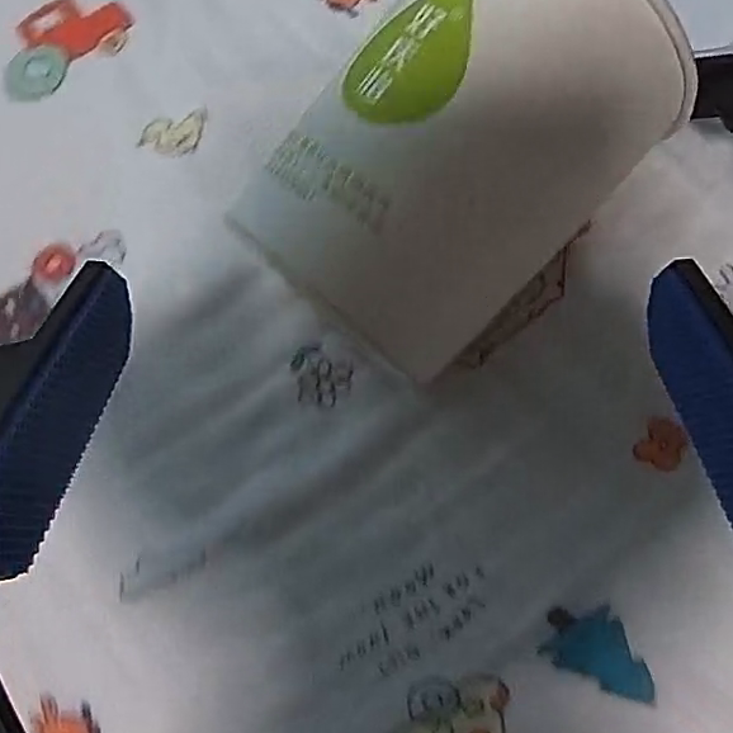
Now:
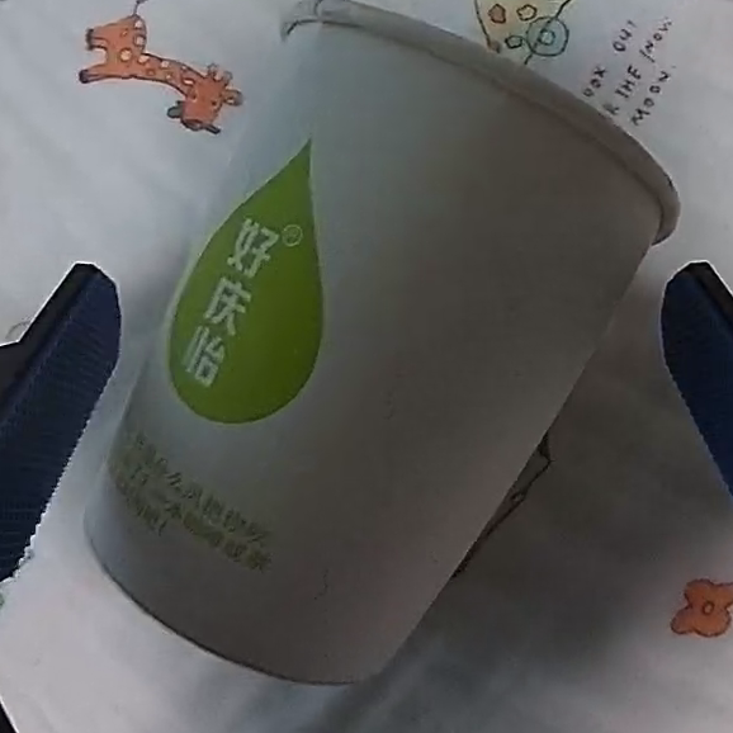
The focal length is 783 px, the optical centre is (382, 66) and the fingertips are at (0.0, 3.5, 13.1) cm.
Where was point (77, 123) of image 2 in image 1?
out of view
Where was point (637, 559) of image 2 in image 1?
[615, 390]
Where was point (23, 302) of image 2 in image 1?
[165, 107]
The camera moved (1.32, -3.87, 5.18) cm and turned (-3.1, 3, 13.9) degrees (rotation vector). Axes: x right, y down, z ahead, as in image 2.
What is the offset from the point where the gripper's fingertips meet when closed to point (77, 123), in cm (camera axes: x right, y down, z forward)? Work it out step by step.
Match in image 1: out of view, so can't triangulate
Depth ≈ 18.5 cm
Right of the camera ≈ -7.6 cm
Down from the camera ≈ 1.4 cm
Offset = (right, down, depth) - fingertips = (-7.6, 1.4, 18.5) - (0.0, 3.5, 13.1) = (-7.6, -2.1, 5.4) cm
Is that point where the fingertips would close? no
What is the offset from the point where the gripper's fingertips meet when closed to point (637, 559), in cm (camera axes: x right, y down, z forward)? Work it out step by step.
Match in image 1: (615, 390)
Lens distortion: too large to triangulate
Depth ≈ 11.6 cm
Right of the camera ≈ 4.6 cm
Down from the camera ≈ 9.0 cm
Offset = (right, down, depth) - fingertips = (4.6, 9.0, 11.6) - (0.0, 3.5, 13.1) = (4.6, 5.5, -1.5) cm
Is that point where the fingertips would close? no
